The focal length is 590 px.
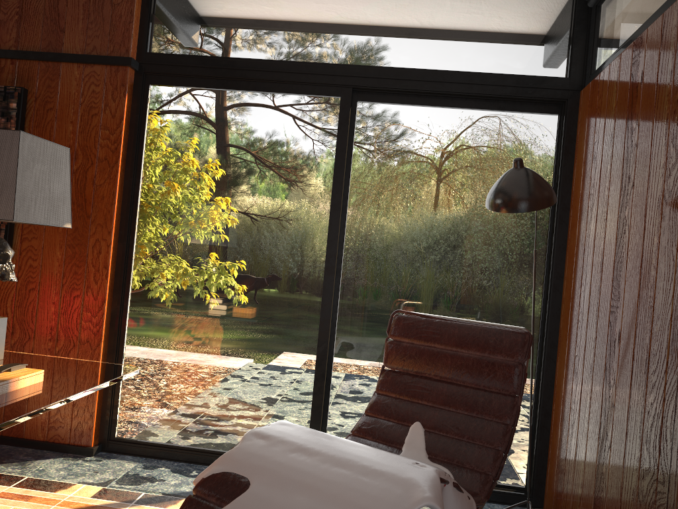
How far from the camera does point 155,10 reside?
3.00m

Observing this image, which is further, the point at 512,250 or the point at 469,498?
the point at 512,250

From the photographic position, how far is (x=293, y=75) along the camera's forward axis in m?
2.90

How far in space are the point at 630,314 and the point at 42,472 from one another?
2.52 meters

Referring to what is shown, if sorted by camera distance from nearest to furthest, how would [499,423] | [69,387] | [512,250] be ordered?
[69,387] < [499,423] < [512,250]

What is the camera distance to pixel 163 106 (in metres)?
2.98

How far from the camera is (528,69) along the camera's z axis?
2.81 metres

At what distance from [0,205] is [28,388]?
55 centimetres

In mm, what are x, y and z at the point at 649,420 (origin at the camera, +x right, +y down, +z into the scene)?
(920, 492, 1741)

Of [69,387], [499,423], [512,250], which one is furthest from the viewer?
[512,250]

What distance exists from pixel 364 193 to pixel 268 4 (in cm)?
106

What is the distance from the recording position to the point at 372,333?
2.90 m

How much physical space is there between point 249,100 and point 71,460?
6.37ft

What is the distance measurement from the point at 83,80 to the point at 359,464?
7.88 ft

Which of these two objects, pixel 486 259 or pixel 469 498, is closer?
pixel 469 498

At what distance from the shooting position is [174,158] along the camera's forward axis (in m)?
2.97

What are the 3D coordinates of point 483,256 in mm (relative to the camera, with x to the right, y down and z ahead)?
(703, 11, 2854)

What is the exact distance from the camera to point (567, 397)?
253 centimetres

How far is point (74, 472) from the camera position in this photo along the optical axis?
2658 mm

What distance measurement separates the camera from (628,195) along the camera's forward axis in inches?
81.3

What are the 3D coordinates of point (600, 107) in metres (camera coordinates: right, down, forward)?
(1.09, -0.61, 2.45)

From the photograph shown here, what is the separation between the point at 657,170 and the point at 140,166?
7.60 feet

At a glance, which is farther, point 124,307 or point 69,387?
point 124,307
